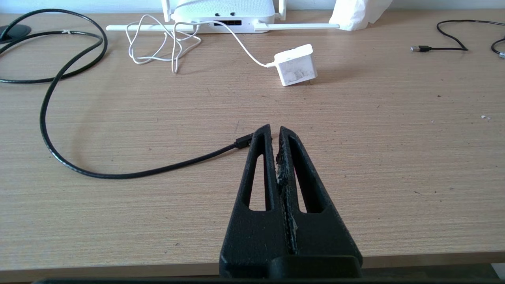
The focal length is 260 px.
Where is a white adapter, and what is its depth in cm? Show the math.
Position in the image: (293, 60)
Endpoints: (287, 50), (297, 82)
Span in pixels = √((297 − 287)² + (82 − 50)²) = 34 px
Physical span ≈ 5.0 cm
Depth = focal length × physical span ÷ span in pixels = 260 × 5.0 ÷ 34 = 38.2 cm
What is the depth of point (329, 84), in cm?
40.5
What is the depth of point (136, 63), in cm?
41.9
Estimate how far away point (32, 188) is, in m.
0.278
